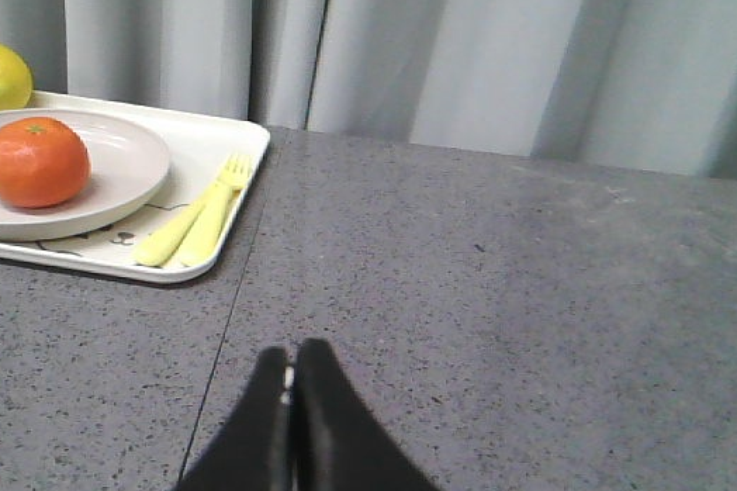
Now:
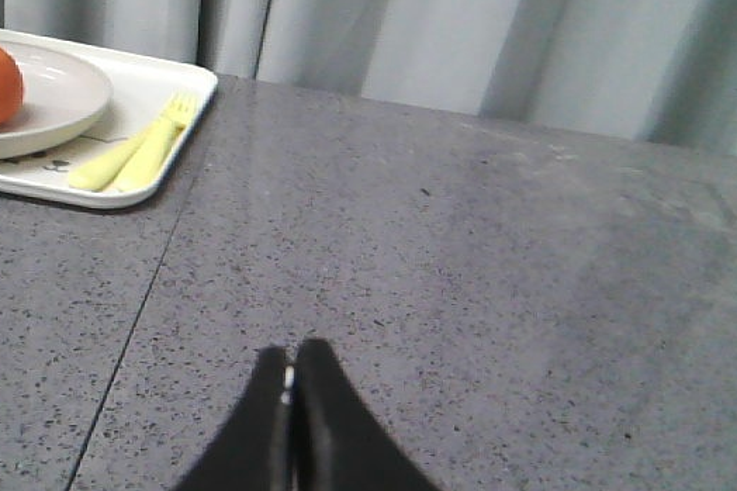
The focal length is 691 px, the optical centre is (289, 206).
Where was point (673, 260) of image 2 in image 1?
out of view
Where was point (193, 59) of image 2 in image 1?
[245, 113]
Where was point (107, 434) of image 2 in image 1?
out of view
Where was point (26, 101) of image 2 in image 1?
[92, 173]
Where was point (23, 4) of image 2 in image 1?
[84, 68]
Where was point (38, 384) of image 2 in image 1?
[115, 476]
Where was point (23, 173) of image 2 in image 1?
[92, 249]
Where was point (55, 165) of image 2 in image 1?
[121, 238]
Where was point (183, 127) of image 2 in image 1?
[239, 190]
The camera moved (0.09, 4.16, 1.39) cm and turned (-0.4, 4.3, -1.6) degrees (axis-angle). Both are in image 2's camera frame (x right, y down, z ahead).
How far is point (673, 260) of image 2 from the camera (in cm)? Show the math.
In image 1: out of view, so can't triangulate
Estimated depth: about 48.3 cm
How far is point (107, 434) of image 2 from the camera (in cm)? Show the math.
In image 1: out of view, so can't triangulate
Estimated depth: about 27.9 cm
